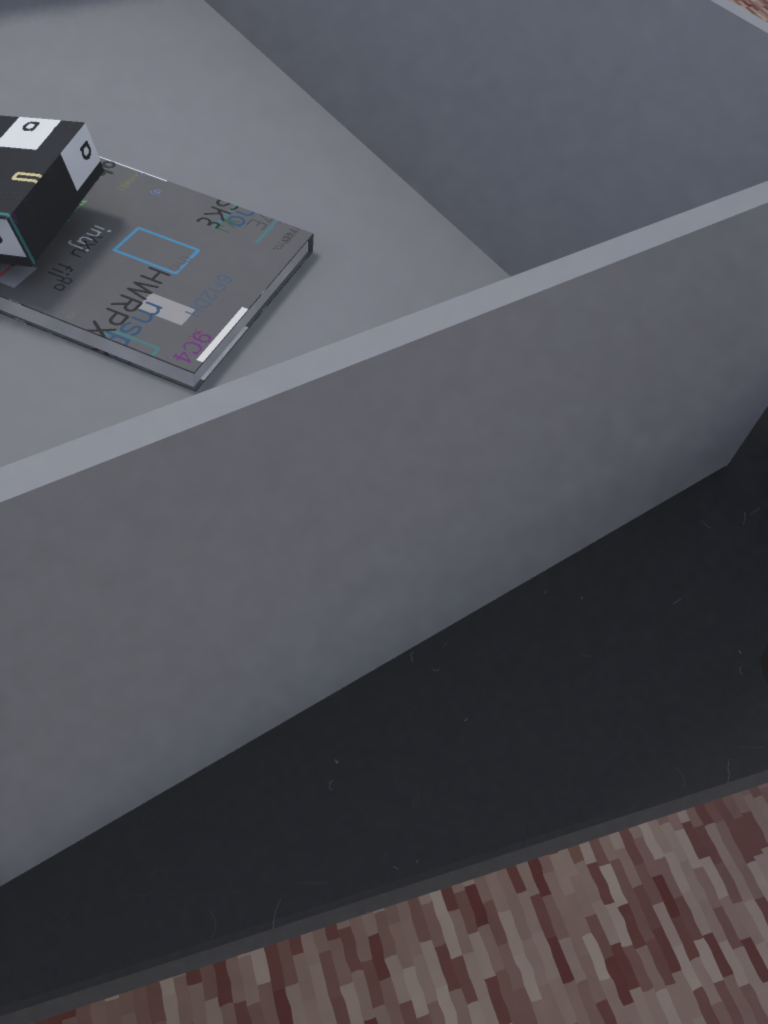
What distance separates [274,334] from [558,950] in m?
0.964

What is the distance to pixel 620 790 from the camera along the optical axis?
0.999 feet

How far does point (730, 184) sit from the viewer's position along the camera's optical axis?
0.341 meters

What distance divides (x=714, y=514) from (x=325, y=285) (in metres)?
0.230

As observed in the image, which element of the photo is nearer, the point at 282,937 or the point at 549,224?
the point at 282,937

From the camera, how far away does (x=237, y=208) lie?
0.464 metres

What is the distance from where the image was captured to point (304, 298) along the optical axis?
444 millimetres

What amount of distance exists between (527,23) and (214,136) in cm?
21.9

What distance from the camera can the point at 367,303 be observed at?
0.447 meters

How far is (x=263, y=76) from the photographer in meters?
0.579

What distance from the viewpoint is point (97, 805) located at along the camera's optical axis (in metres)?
0.262

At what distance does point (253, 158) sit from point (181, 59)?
0.129m

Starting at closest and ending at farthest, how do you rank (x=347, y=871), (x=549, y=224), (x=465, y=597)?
1. (x=347, y=871)
2. (x=465, y=597)
3. (x=549, y=224)

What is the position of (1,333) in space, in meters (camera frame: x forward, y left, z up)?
(0.403, 0.183, 0.085)

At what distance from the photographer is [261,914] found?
266mm

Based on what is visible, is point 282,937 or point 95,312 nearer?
point 282,937

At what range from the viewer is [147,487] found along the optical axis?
0.544 ft

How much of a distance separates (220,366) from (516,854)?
254 millimetres

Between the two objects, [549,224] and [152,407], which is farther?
[549,224]

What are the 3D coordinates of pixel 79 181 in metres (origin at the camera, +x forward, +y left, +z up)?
(0.414, 0.150, 0.162)

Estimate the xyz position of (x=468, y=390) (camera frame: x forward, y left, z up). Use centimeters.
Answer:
(21.2, -2.1, 3.1)

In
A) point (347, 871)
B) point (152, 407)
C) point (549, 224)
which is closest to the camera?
point (347, 871)

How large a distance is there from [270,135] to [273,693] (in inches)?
15.56
